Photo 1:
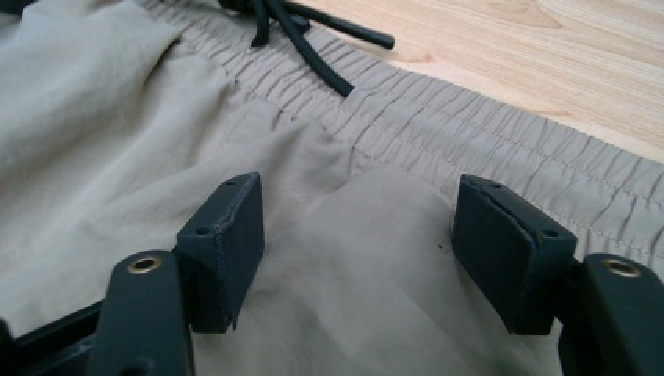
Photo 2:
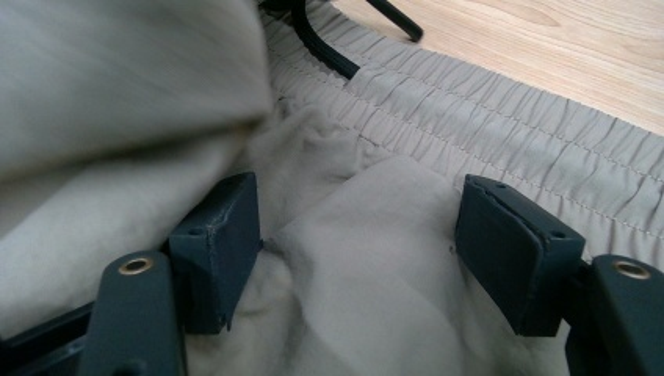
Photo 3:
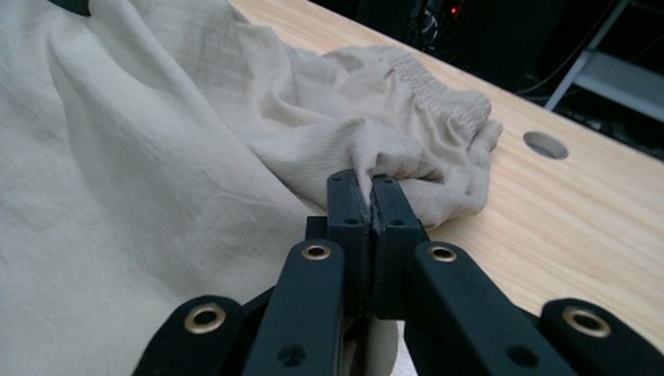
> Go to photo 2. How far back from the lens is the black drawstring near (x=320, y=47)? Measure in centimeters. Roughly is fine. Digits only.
15
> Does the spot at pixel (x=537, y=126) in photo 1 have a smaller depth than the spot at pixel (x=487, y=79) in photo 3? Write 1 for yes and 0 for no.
1
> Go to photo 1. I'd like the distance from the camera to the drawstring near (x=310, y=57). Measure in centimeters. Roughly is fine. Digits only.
15
